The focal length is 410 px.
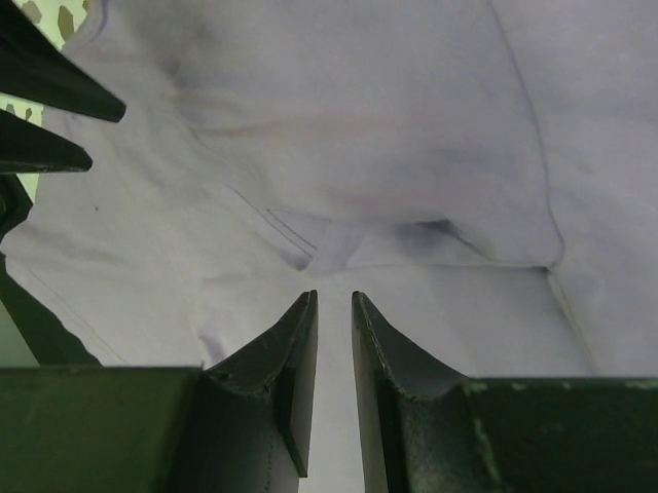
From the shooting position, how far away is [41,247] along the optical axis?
1.050 ft

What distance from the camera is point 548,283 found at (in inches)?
7.07

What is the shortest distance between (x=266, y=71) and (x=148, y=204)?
0.124 meters

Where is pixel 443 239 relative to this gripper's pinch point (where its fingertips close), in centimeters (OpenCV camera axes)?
(5.2, -2.4, 4.4)

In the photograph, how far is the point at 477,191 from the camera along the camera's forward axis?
0.180 metres

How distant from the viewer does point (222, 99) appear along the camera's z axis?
22.0 centimetres

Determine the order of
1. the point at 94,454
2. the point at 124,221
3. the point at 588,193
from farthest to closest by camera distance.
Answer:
the point at 124,221 > the point at 588,193 > the point at 94,454

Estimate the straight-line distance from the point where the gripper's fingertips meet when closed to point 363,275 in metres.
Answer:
0.069

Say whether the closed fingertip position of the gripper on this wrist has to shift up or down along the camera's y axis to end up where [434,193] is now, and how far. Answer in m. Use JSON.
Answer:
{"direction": "up", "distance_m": 0.046}

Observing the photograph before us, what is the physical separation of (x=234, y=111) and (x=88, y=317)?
0.733 feet

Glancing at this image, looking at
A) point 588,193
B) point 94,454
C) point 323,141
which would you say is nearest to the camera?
point 94,454

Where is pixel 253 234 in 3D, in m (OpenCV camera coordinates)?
(-0.049, -0.011, 0.239)

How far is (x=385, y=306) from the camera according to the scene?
0.216 m

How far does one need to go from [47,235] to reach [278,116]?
0.757ft

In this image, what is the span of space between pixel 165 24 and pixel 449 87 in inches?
6.36

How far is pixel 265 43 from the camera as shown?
201 mm

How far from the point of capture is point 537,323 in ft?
0.612

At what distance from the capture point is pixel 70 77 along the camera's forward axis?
14.5 cm

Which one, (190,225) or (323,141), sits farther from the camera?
(190,225)

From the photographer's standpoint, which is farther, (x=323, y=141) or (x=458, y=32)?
(x=323, y=141)

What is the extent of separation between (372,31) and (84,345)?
12.93 inches

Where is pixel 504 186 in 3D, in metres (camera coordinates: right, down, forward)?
(0.073, -0.029, 0.175)

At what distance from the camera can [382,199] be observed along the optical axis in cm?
20.0

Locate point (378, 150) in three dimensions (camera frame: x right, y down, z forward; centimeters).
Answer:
(2.0, -4.9, 19.3)

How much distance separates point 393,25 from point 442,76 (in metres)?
0.032

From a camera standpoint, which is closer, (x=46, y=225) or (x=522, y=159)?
(x=522, y=159)

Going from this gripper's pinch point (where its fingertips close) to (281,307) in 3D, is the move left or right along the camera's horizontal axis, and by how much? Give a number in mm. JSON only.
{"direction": "left", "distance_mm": 33}
